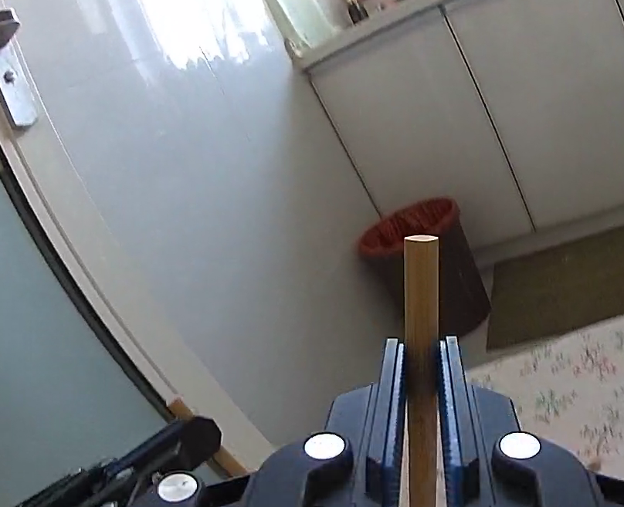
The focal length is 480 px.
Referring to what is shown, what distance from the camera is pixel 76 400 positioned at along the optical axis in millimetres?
440

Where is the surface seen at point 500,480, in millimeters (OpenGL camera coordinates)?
(31, -40, -71)

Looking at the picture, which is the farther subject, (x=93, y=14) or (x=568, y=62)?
(x=568, y=62)

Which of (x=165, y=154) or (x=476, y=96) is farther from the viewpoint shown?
(x=476, y=96)

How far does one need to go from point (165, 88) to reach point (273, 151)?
29.8 centimetres

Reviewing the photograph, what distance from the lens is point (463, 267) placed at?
1.082 meters

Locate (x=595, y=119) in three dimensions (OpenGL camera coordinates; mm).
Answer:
(668, 328, -964)

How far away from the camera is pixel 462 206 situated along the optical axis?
123.5 cm

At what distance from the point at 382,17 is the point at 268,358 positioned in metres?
0.813

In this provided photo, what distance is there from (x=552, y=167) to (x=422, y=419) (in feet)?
3.748

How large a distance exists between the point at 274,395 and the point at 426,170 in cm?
71.8

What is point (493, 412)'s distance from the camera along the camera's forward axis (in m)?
0.088

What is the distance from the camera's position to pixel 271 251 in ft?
3.073

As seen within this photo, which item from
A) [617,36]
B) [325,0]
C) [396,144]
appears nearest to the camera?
[617,36]

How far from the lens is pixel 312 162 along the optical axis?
1.142 metres

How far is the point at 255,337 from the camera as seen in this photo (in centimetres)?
83.8

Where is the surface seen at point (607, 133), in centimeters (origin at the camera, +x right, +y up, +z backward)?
(70.4, 29.7, -96.8)

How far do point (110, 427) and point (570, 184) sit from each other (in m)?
1.133

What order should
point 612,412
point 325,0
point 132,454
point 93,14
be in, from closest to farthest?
point 132,454, point 612,412, point 93,14, point 325,0

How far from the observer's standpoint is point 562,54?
3.021 feet

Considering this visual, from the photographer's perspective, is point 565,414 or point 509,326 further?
point 509,326

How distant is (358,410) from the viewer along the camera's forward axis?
0.096m

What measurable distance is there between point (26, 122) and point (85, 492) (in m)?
0.409
